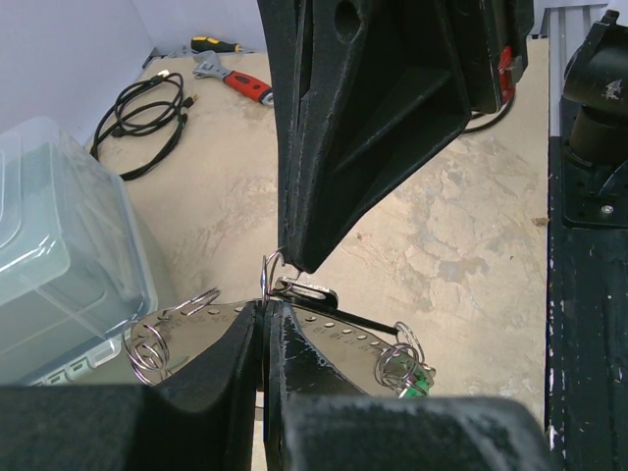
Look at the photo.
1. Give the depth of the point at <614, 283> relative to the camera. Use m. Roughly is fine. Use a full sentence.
Along the camera's viewing axis, the point at <614, 283> is 0.39 meters out.
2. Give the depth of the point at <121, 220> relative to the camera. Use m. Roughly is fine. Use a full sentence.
Along the camera's viewing axis, the point at <121, 220> is 0.40 meters out.
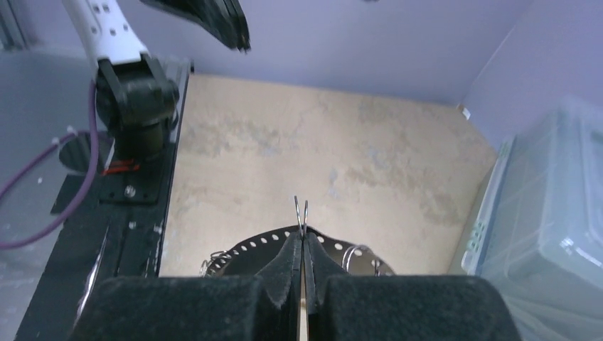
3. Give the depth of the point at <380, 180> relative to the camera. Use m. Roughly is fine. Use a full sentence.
Along the camera's viewing axis, the point at <380, 180> is 0.57 meters out.
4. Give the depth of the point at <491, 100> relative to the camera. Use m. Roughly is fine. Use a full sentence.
Along the camera's viewing axis, the point at <491, 100> is 0.79 meters out.
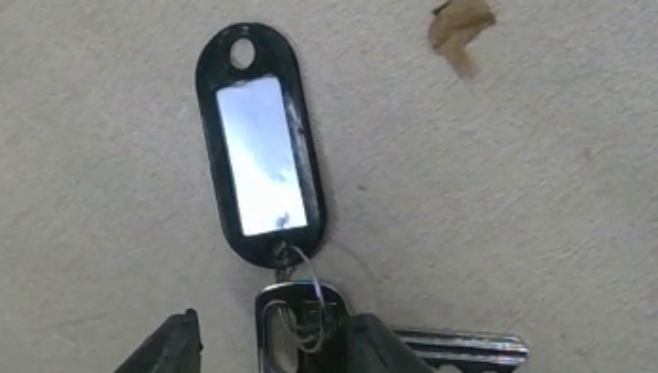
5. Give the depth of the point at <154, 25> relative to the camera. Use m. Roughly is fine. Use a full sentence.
Along the camera's viewing axis, the point at <154, 25> is 0.17 meters out.
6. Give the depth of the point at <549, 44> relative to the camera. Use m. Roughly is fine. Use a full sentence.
Along the camera's viewing axis, the point at <549, 44> is 0.14 meters out.
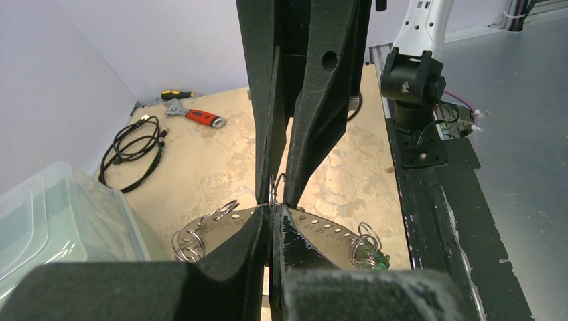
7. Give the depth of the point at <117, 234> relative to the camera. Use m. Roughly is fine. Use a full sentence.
Along the camera's viewing axis, the point at <117, 234> is 0.37 meters out.
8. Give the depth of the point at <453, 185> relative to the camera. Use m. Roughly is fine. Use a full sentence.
Along the camera's viewing axis, the point at <453, 185> is 0.43 meters out.
